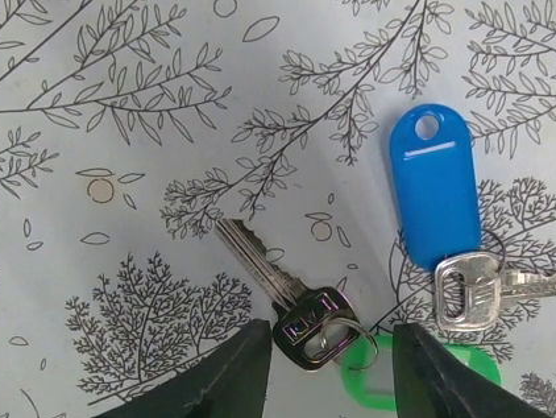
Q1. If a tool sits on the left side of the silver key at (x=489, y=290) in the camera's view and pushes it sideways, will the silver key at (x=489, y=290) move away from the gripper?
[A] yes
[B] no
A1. A

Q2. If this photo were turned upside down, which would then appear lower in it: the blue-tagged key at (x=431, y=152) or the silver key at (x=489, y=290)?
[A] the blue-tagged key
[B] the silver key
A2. A

